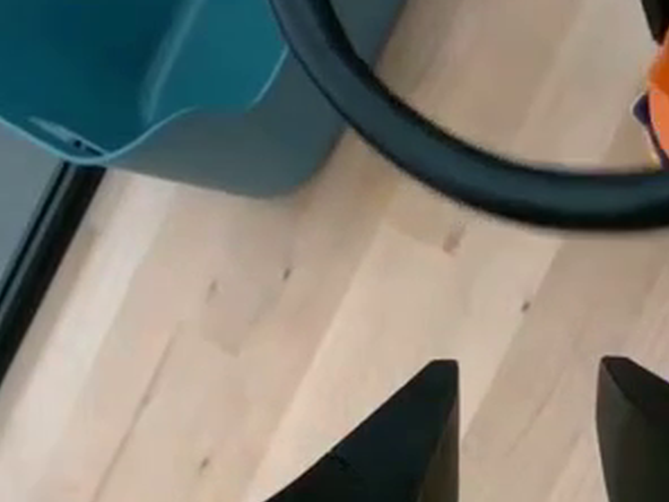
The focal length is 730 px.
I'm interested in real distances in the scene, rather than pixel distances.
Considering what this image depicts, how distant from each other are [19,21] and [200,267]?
0.159 m

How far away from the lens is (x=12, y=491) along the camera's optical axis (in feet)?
1.583

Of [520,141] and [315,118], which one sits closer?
[520,141]

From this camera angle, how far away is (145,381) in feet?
1.457

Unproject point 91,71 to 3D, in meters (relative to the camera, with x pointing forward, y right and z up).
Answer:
(0.463, -0.139, 0.105)

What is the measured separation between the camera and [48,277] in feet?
1.660

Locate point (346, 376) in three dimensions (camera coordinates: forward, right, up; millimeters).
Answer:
(371, 7, -63)

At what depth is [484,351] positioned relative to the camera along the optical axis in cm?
33.3

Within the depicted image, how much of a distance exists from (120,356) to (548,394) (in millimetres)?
263

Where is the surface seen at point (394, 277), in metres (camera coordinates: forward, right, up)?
(0.369, 0.031, -0.013)

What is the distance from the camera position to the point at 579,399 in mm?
303

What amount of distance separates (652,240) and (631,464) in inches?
9.39

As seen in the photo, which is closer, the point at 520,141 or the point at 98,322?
the point at 520,141

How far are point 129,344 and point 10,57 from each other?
6.61 inches

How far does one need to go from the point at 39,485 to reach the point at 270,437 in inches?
6.72

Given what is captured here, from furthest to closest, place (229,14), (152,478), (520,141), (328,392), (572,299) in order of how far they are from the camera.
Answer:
1. (229,14)
2. (152,478)
3. (328,392)
4. (520,141)
5. (572,299)

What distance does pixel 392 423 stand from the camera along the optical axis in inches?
3.30

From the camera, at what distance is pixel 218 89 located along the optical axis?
1.526 feet

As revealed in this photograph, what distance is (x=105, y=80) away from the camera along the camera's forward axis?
472 mm

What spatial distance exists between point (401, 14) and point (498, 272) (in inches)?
6.26

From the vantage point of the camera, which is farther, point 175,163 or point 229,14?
point 229,14

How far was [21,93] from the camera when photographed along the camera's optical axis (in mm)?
410

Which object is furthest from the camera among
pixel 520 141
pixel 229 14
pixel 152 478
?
pixel 229 14
